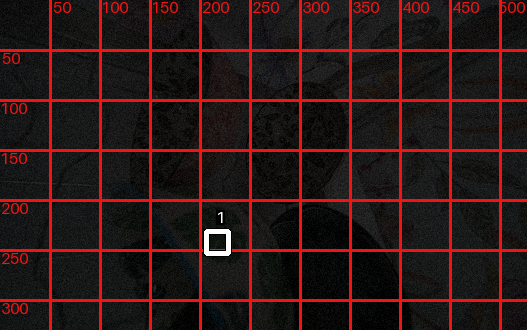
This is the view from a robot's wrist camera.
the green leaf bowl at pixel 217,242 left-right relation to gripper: left
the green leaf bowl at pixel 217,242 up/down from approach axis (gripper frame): up 36 mm
